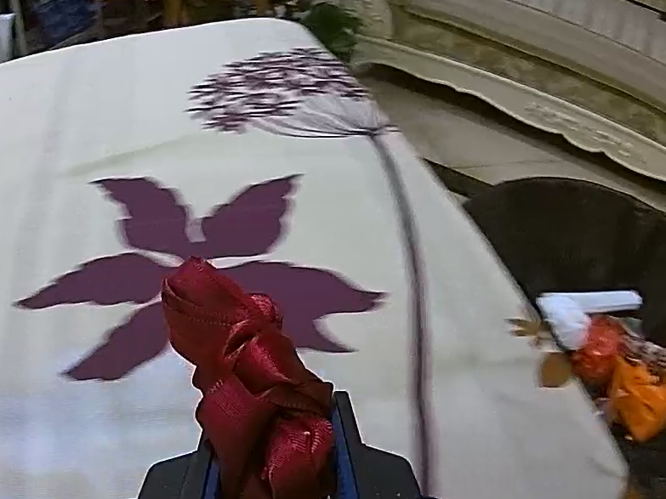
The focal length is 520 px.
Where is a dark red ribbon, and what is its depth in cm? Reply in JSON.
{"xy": [263, 412], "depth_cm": 9.8}
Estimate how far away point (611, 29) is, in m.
1.038
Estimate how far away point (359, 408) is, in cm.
15.9
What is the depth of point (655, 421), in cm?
26.2
